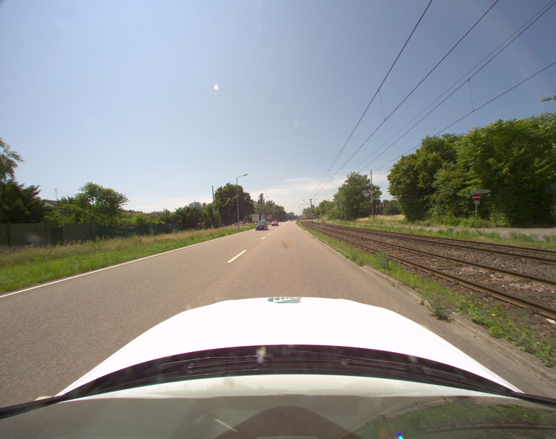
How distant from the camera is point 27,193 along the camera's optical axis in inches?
672

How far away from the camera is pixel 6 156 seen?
11.7m

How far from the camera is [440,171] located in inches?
915

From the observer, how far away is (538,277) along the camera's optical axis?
442cm

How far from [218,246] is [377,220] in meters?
37.1

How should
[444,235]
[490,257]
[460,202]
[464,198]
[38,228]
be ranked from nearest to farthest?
[490,257] → [444,235] → [38,228] → [464,198] → [460,202]

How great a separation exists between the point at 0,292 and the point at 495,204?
28.4 m

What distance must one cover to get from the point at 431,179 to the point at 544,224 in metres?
11.0

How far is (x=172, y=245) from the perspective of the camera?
13628mm

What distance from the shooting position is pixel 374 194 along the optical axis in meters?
54.6

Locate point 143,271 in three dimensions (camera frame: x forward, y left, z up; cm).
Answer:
(674, 447, -169)

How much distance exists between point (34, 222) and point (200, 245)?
45.6 ft

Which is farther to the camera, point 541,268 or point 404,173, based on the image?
point 404,173

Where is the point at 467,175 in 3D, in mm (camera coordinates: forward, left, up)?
(21233, -18969, 4353)

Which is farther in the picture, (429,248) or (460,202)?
(460,202)

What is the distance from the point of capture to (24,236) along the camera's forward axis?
14.3 meters

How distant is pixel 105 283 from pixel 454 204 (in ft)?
94.7

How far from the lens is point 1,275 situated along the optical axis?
19.7 feet

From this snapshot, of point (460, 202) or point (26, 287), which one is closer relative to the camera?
point (26, 287)

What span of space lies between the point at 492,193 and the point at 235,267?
77.8ft

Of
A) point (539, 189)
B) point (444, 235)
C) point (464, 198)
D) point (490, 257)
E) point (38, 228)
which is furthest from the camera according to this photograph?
point (464, 198)

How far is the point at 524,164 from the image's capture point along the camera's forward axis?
57.8ft

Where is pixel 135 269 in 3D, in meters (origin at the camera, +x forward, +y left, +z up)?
(7.09, 5.00, -1.74)
